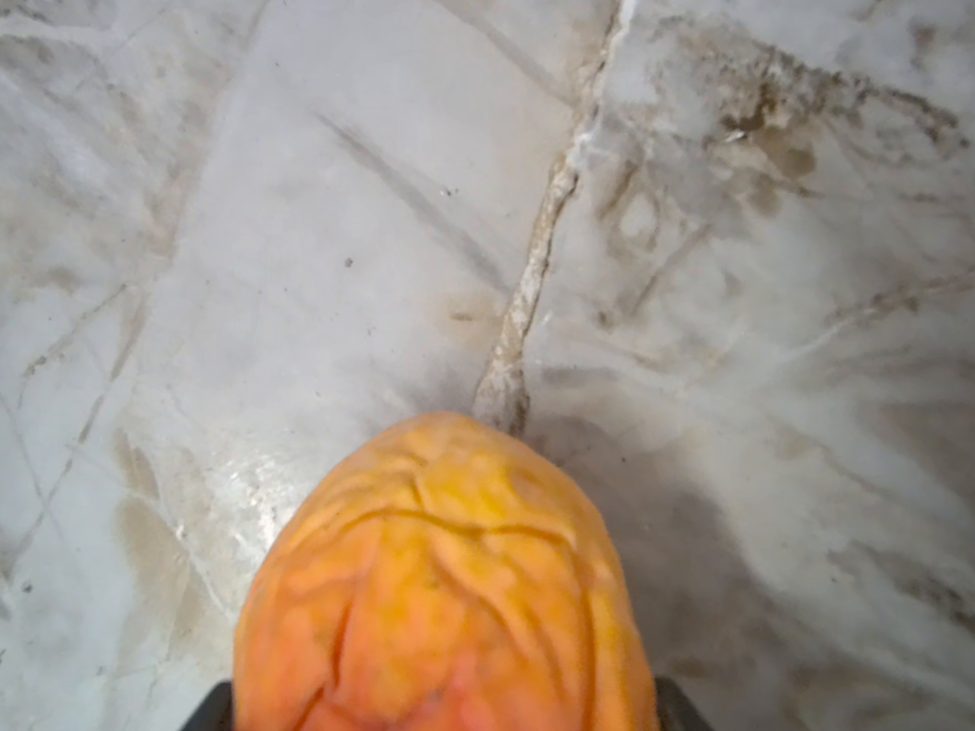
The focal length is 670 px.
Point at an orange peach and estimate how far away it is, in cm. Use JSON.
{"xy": [436, 620], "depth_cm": 7.3}
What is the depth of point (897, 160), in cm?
12.7
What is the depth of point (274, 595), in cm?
8.0
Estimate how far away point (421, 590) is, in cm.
7.5
